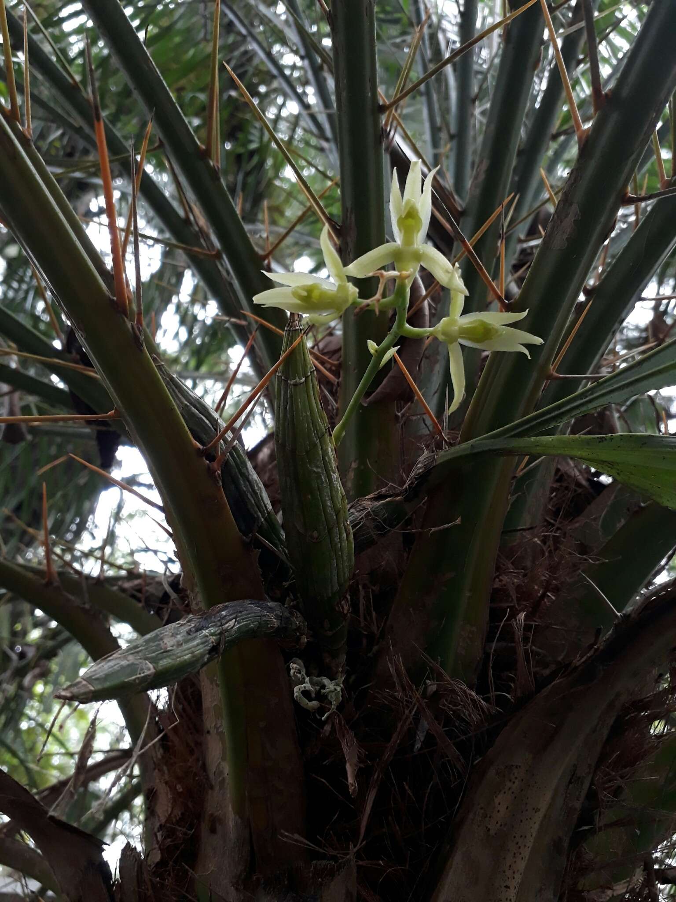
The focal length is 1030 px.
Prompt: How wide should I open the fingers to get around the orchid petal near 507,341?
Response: Close to 1.2 cm.

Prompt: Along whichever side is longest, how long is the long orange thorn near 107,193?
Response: About 12.4 cm, I think.

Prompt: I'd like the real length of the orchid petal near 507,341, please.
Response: Roughly 3.8 cm at its longest.

